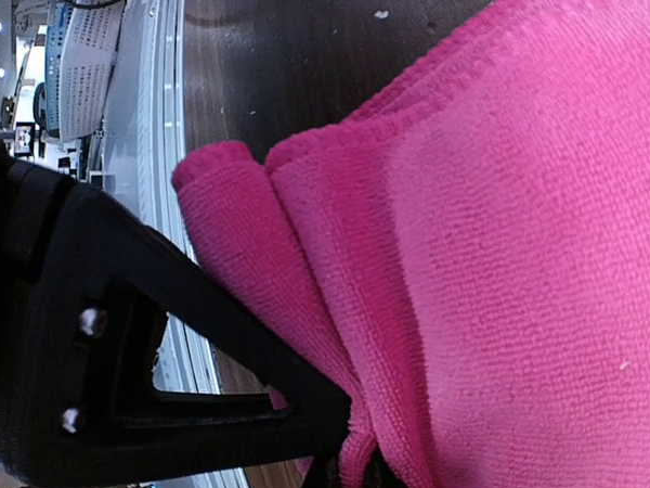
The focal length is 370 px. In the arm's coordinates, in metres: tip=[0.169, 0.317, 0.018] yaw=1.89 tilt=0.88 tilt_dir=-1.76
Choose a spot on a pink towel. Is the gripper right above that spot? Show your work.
Pink towel: at (468, 248)
Spot straight below the gripper: (353, 455)
Error right in the image: about 0.034 m
Error up in the image: about 0.056 m
Image right, in the arm's axes = (cos(yaw), sin(yaw)) = (cos(1.89), sin(1.89)) = (-0.314, 0.949)
Image up, in the arm's axes = (-sin(yaw), cos(yaw)) = (-0.949, -0.314)
Move = error right * image right + error up * image up = 0.034 * (-0.314, 0.949) + 0.056 * (-0.949, -0.314) = (-0.064, 0.015) m
Goal = tip + move = (0.169, 0.317) + (-0.064, 0.015) = (0.105, 0.332) m
Distance to move = sqrt((-0.064)^2 + 0.015^2) = 0.066 m
Lined up (within 0.02 m)? 0.066 >= 0.02, so no
